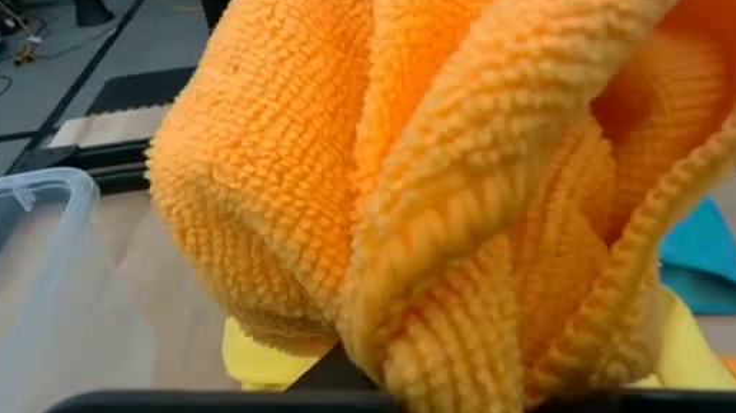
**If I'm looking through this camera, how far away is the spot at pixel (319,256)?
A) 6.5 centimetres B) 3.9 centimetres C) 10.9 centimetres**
A

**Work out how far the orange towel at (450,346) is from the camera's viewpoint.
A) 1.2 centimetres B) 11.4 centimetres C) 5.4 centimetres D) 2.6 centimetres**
C

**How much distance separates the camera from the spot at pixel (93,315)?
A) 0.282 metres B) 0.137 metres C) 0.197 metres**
A

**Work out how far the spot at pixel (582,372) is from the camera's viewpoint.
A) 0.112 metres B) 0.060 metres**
B

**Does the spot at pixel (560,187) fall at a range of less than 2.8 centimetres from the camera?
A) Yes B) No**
B

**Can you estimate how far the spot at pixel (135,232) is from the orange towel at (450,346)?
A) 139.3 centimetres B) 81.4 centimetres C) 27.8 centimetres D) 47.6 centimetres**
D

